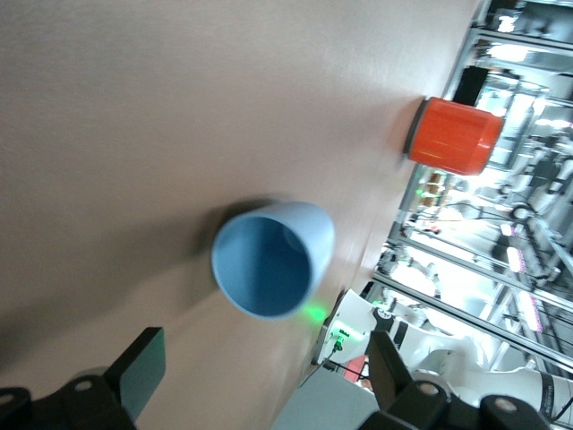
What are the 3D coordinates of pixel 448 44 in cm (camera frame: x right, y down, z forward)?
(44.1, -48.2, 95.0)

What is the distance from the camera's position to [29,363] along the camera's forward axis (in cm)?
14.3

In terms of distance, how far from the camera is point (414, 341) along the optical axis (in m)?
0.846

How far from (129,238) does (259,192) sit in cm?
12.5

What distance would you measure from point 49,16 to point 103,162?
0.171ft

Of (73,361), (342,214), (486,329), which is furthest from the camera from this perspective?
(486,329)

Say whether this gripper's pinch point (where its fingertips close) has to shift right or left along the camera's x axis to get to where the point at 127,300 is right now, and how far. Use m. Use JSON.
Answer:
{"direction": "left", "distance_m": 0.075}

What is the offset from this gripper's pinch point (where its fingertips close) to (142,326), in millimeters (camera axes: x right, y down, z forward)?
(-76, 1, 38)

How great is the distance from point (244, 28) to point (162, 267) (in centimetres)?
14.0

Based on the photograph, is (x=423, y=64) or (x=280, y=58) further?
(x=423, y=64)

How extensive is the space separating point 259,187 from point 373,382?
0.562ft

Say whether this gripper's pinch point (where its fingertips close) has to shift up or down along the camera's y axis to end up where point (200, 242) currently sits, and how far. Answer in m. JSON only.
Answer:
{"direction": "up", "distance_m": 0.047}

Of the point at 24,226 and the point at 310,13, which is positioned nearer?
the point at 24,226

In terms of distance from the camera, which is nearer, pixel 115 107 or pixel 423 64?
pixel 115 107

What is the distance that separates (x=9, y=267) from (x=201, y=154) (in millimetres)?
103

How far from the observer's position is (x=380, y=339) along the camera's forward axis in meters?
0.140

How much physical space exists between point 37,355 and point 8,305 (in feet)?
0.105

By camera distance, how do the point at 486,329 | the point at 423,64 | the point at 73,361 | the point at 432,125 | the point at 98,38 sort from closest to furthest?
1. the point at 98,38
2. the point at 73,361
3. the point at 423,64
4. the point at 432,125
5. the point at 486,329

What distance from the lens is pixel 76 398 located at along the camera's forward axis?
0.327ft

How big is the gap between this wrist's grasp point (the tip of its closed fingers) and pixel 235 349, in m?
0.207

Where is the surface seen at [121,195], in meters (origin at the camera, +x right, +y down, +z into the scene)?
(-0.075, -0.010, 0.154)

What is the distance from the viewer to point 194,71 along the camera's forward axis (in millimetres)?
165

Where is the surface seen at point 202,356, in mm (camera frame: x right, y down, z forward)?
(-73, 116, 291)

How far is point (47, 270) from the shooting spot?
13.5 centimetres

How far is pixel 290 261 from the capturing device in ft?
1.031

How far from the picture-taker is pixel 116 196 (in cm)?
15.2

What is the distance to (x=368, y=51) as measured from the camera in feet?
1.279
